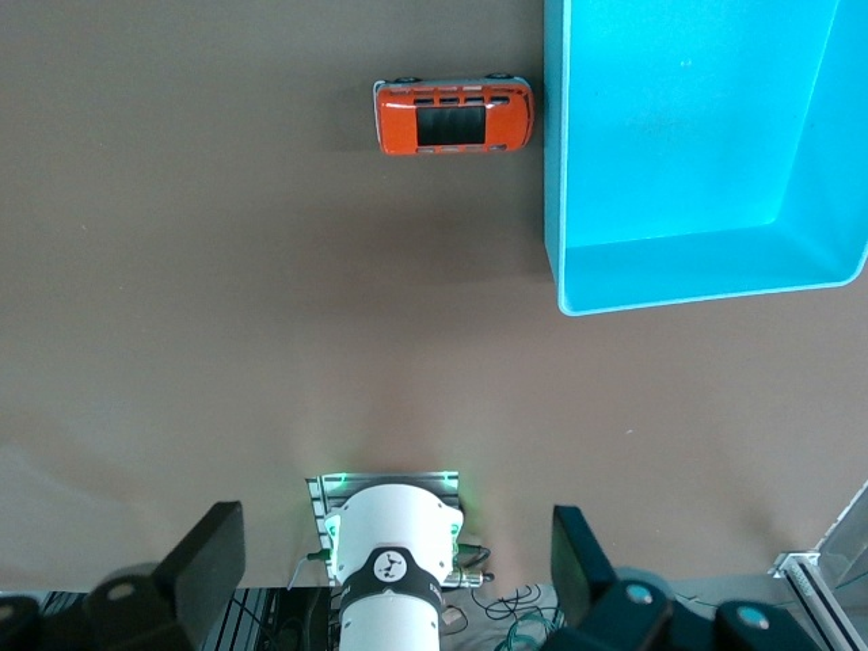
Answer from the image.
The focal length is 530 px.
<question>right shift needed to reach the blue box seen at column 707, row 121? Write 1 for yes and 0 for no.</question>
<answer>1</answer>
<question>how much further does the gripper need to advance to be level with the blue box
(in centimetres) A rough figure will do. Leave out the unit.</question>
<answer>29</answer>
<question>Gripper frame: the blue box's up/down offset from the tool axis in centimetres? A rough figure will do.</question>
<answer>20 up</answer>
